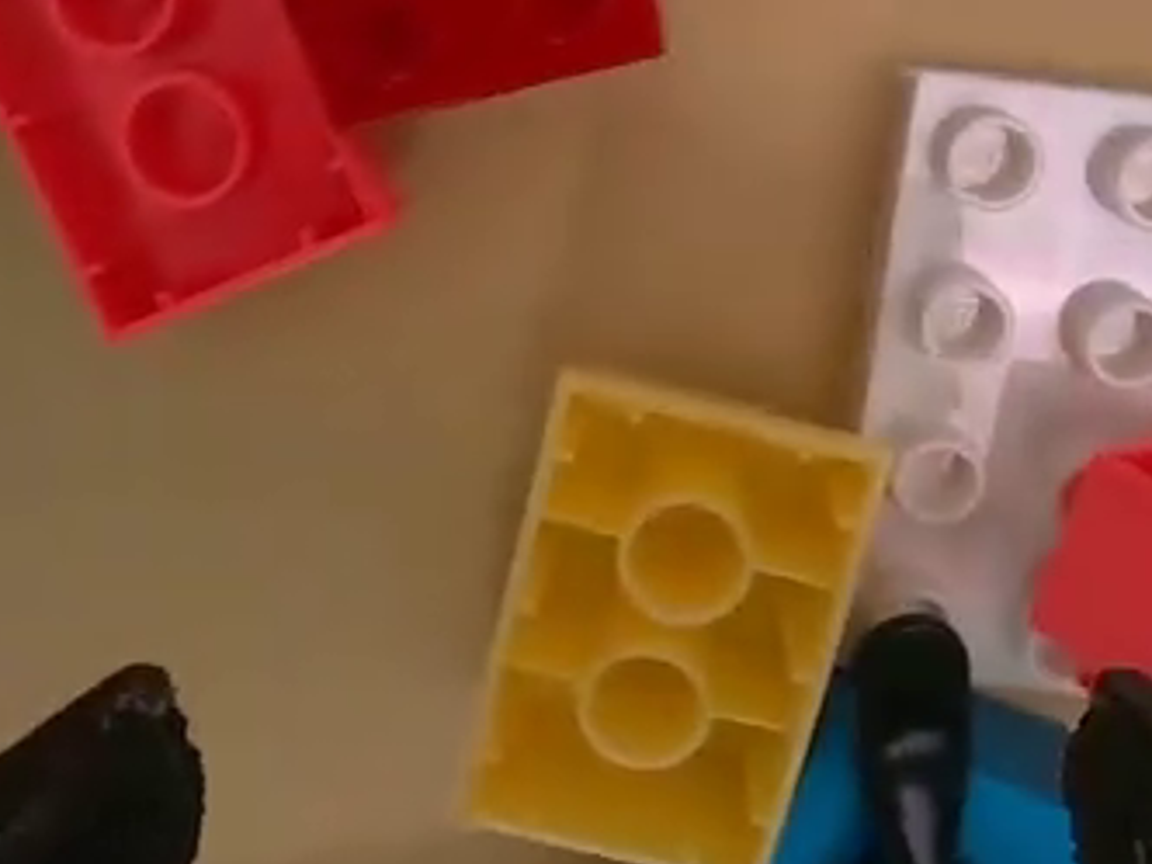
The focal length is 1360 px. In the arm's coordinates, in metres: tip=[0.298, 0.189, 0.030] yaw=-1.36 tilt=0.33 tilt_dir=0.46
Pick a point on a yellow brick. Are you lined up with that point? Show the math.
Yellow brick: pixel (695, 536)
Spot straight below the gripper: (659, 553)
Error right in the picture ≈ 0.003 m
Error up in the picture ≈ 0.001 m
Picture right, in the arm's axes = (cos(yaw), sin(yaw)) = (cos(-1.36), sin(-1.36)) = (0.209, -0.978)
Picture up, in the arm's axes = (-sin(yaw), cos(yaw)) = (0.978, 0.209)
Move = error right · picture right + error up · picture up = 0.003 · (0.209, -0.978) + 0.001 · (0.978, 0.209) = (0.002, -0.003) m
Target = tip + move = (0.298, 0.189) + (0.002, -0.003) = (0.300, 0.186) m
Distance to move = √(0.002² + (-0.003)²) = 0.004 m
Lined up (within 0.02 m)? 0.004 < 0.02, so yes
